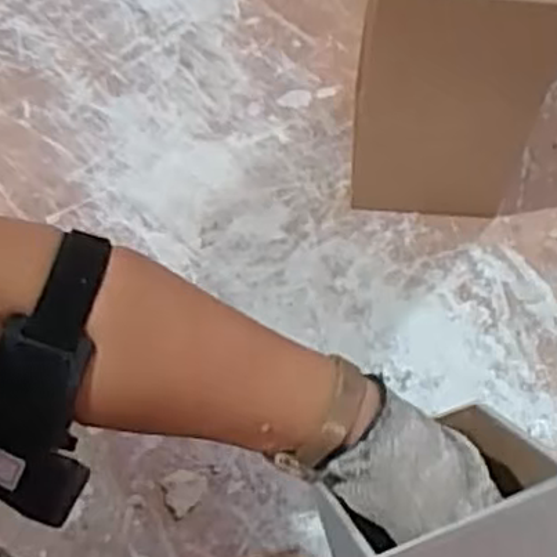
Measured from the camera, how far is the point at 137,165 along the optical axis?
2.223ft

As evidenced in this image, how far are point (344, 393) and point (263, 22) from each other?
0.418m

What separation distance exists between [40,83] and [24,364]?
401 millimetres

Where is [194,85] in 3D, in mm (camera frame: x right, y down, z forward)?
(-66, -153, 713)

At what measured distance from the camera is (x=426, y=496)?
1.344 feet

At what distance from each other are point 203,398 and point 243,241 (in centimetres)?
27.1

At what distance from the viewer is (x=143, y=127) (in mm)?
696

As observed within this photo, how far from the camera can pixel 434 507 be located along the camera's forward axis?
41.2 cm

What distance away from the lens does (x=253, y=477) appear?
0.572 metres

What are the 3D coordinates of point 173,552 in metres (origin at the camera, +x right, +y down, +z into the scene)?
(-0.064, 0.169, 0.553)

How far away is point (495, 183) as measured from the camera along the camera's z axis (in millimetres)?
585

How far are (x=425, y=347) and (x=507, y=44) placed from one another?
217 millimetres

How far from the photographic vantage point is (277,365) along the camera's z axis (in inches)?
15.69

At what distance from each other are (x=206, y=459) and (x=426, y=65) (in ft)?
0.909

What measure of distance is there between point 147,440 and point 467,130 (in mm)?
282

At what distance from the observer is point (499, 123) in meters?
0.532

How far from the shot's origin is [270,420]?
39.9cm

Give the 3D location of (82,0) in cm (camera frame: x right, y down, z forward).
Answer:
(-16.2, -23.1, 75.3)
